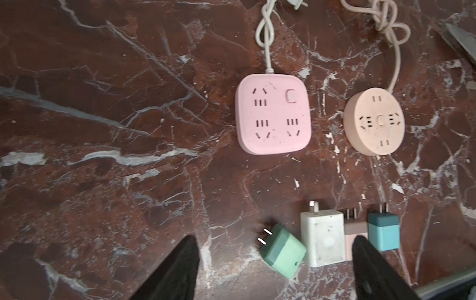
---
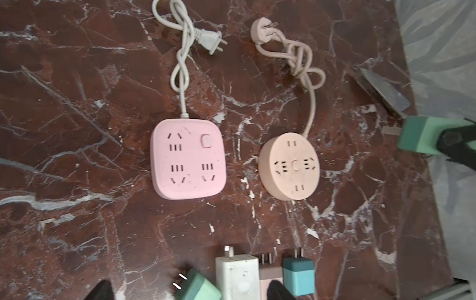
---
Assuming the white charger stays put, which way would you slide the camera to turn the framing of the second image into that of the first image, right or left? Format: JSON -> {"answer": "left"}
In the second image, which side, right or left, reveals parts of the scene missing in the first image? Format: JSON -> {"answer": "right"}
